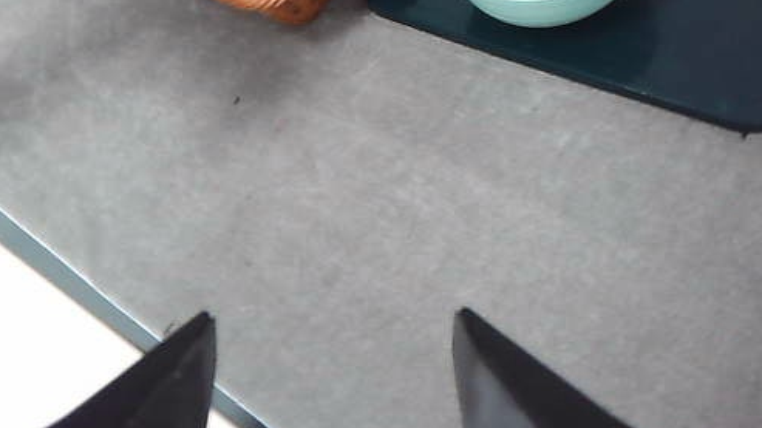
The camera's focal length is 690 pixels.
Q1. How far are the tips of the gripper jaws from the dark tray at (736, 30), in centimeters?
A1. About 34.6 cm straight-line.

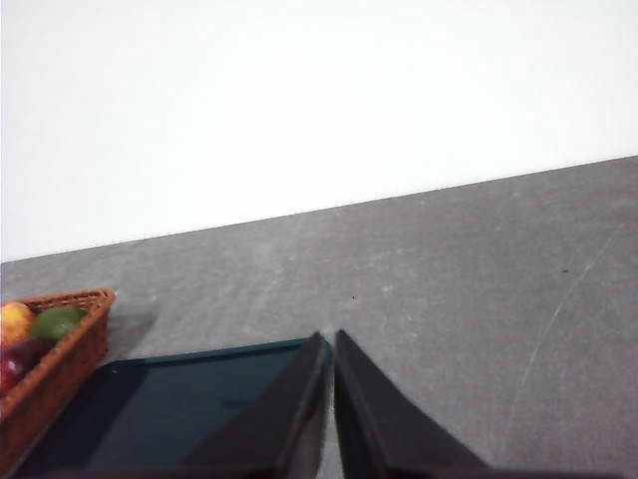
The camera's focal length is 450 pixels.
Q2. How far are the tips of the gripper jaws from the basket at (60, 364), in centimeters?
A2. About 42.7 cm straight-line.

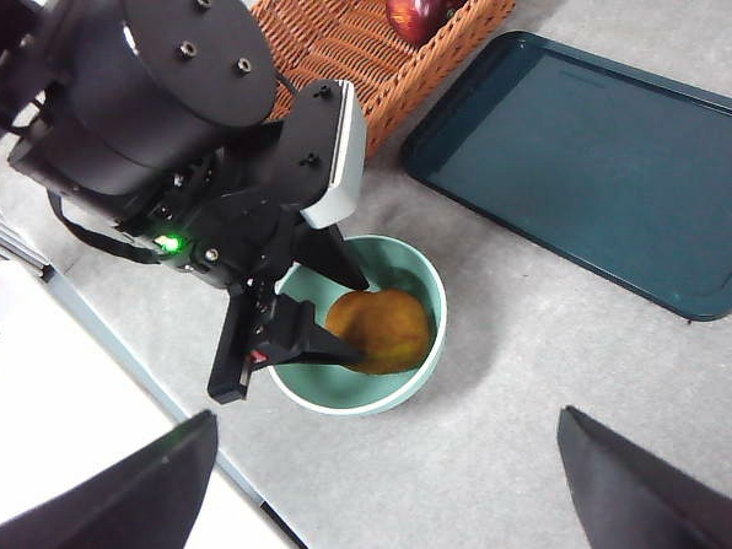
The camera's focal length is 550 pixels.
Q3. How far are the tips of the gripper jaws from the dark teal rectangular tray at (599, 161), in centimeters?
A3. About 33.9 cm straight-line.

